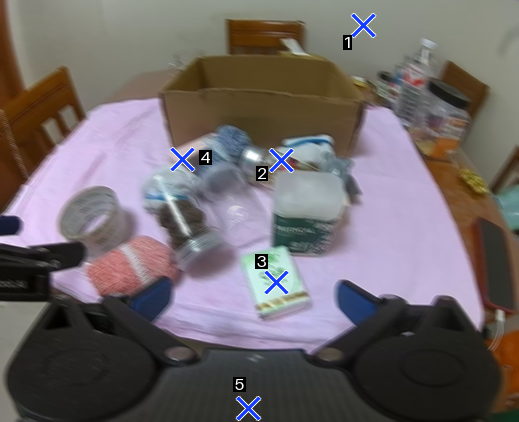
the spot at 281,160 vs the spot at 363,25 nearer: The spot at 281,160.
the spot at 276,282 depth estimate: 0.222 metres.
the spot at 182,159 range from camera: 0.320 metres.
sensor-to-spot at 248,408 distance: 0.037 metres.
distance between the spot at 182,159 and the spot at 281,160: 0.129 metres.
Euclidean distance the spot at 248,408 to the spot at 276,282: 0.188 metres.
